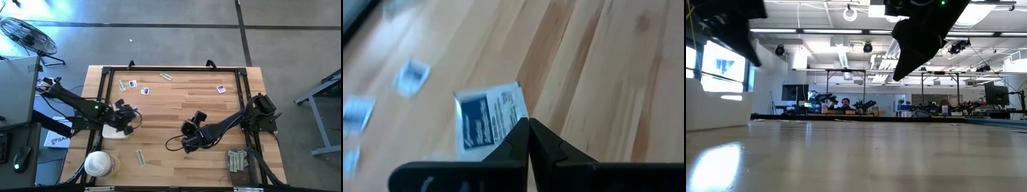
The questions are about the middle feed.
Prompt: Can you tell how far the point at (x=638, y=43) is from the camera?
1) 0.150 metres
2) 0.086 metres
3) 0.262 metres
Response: 3

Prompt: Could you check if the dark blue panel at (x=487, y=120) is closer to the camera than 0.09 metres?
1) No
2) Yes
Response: 1

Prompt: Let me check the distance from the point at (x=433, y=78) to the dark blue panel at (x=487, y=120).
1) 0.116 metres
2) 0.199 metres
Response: 2

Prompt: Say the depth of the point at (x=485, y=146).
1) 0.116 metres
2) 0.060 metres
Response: 1

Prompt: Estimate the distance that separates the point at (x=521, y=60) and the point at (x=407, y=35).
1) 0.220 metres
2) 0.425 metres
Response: 1

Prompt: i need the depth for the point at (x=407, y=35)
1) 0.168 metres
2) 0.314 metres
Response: 2

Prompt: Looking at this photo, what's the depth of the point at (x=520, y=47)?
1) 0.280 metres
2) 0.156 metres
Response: 1

